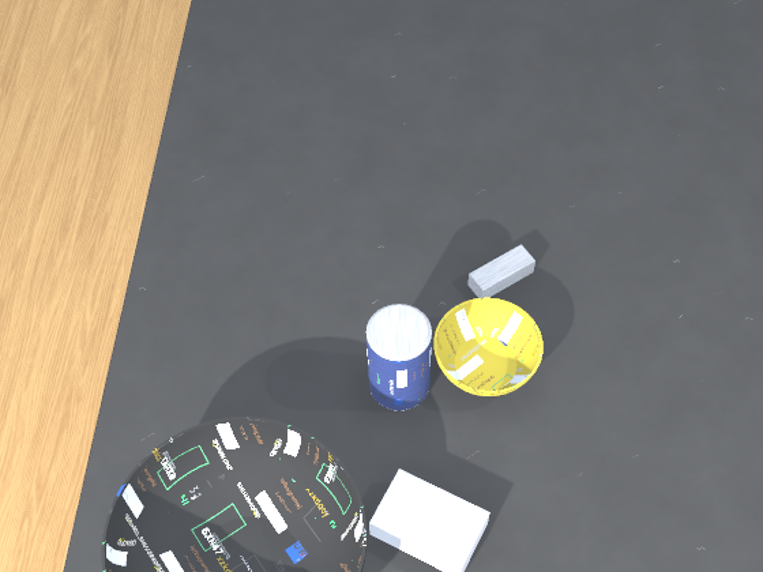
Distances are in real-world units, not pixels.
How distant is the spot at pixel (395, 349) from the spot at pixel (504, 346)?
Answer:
17.9 centimeters
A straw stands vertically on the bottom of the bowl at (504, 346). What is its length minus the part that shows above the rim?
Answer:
4.3 centimeters
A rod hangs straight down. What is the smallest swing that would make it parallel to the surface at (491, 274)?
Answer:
89 degrees
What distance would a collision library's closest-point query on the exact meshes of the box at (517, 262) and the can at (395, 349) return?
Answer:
11.0 centimeters
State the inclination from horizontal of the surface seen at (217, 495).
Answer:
38 degrees
